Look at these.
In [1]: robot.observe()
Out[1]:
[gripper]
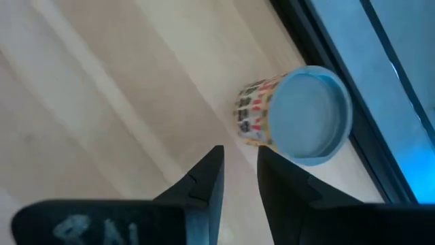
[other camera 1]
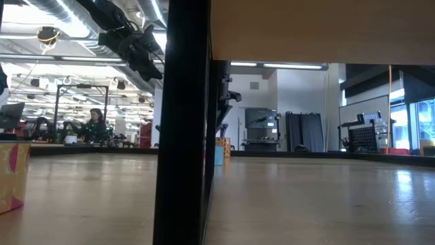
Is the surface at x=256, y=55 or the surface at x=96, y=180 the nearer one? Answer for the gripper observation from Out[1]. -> The surface at x=96, y=180
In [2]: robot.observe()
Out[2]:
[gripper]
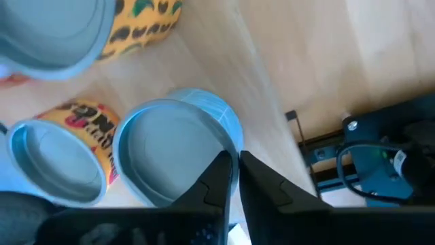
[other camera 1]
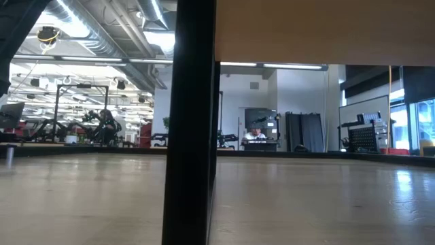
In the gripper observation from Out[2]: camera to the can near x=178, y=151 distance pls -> 0.119 m
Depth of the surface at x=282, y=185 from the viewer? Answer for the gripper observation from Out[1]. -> 0.073 m
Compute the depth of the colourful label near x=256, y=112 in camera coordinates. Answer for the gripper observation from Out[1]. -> 0.153 m
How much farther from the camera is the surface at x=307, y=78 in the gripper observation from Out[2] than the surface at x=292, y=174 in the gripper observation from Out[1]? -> 0.178 m
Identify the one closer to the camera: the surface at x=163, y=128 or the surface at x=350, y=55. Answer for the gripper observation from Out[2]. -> The surface at x=163, y=128
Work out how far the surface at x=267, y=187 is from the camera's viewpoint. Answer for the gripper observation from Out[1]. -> 0.086 m
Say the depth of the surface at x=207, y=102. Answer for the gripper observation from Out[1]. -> 0.180 m
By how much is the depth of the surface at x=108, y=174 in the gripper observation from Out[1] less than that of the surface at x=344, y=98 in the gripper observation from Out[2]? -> 0.099 m
